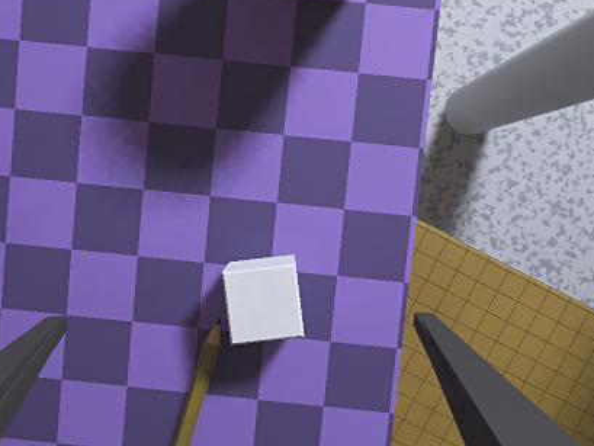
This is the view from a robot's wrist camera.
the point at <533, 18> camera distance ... 36 in
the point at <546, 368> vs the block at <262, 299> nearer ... the block at <262, 299>
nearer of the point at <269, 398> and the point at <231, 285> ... the point at <231, 285>
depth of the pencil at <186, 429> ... 11 in
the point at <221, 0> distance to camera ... 11 in
